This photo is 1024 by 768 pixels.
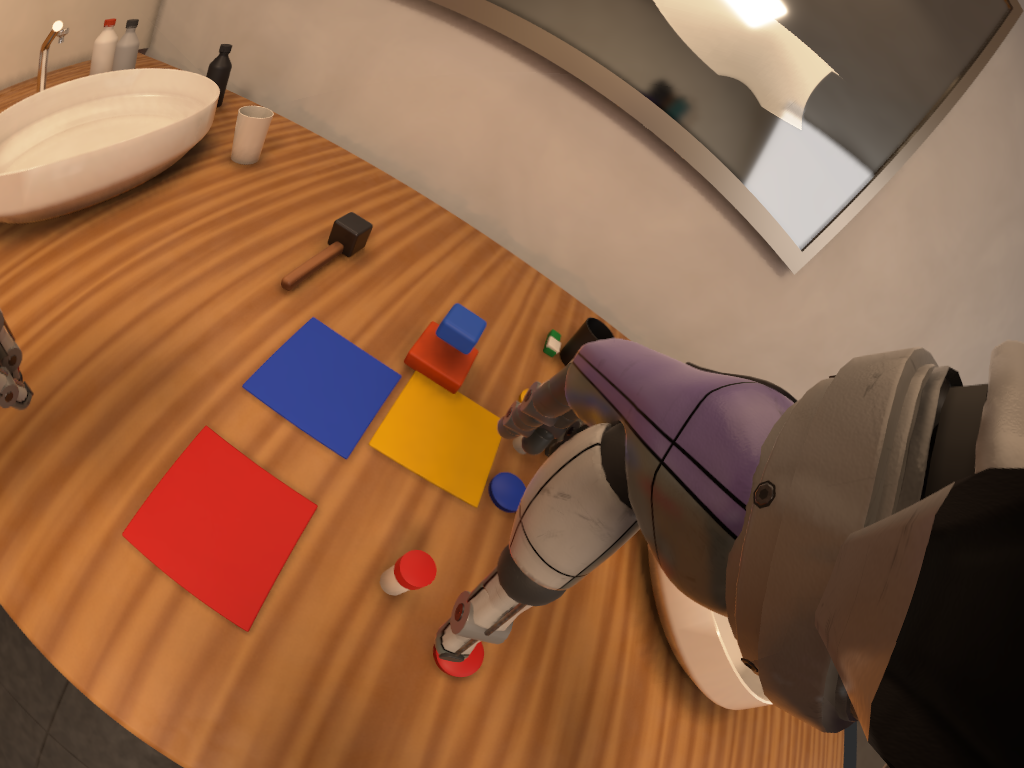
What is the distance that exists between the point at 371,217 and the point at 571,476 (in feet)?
2.301

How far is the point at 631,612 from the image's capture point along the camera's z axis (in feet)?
1.478

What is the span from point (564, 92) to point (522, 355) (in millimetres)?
563

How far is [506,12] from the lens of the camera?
0.531 meters

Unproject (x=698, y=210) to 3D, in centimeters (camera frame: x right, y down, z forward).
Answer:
(41.1, -38.3, 75.2)

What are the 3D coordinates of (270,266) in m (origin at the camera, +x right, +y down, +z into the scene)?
(-0.332, -0.161, 0.460)

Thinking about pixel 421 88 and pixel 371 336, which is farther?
pixel 421 88

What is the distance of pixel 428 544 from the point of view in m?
0.375

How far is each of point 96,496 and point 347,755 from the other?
0.309 m

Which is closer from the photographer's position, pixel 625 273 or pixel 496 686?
pixel 496 686

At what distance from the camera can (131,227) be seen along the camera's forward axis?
343 millimetres

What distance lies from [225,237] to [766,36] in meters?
1.009

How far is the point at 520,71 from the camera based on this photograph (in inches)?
25.53

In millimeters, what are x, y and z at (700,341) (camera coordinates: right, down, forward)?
(492, -111, 954)

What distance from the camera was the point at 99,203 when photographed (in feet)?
1.043

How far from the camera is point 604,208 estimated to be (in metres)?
0.808

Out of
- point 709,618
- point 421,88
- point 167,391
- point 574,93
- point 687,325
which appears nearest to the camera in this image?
point 167,391

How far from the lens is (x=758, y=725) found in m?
0.413

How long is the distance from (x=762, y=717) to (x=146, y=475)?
0.951 metres

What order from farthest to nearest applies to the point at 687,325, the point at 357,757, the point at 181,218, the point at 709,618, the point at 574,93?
the point at 687,325 > the point at 574,93 > the point at 181,218 > the point at 709,618 > the point at 357,757

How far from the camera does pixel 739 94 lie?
0.537 m

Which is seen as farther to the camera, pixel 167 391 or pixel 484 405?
pixel 484 405

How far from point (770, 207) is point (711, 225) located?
14.6 cm
